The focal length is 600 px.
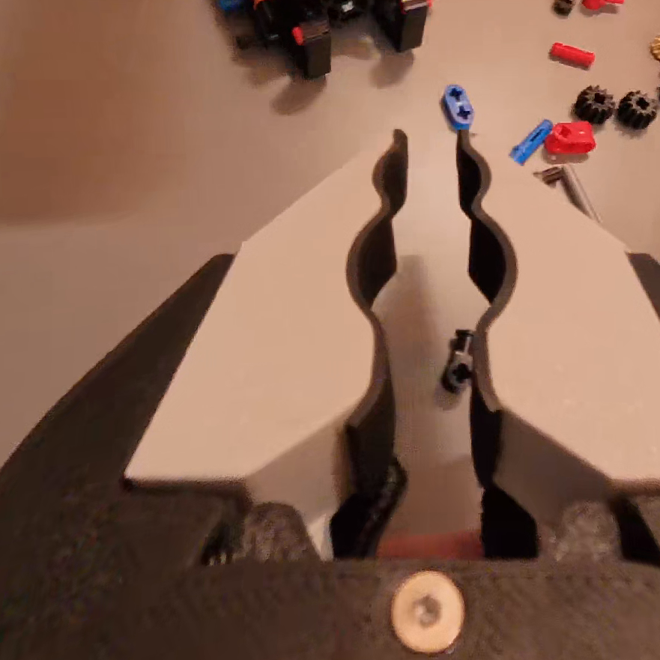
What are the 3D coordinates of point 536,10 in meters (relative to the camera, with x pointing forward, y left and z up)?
(0.194, -0.077, 0.119)

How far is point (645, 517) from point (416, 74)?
163 millimetres

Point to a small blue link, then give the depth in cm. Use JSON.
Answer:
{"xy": [458, 102], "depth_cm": 18.1}

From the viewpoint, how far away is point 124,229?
17.4cm

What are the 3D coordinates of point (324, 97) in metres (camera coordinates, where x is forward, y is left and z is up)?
(0.185, 0.001, 0.076)

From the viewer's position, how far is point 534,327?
0.079 metres

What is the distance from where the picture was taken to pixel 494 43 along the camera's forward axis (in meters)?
0.190

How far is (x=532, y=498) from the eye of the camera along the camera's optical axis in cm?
7.6

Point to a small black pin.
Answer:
[458,359]

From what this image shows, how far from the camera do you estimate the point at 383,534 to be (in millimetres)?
157

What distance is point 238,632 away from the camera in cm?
5.7

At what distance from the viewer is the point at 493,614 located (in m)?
0.054

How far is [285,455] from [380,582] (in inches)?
0.73

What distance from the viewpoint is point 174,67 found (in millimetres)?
186
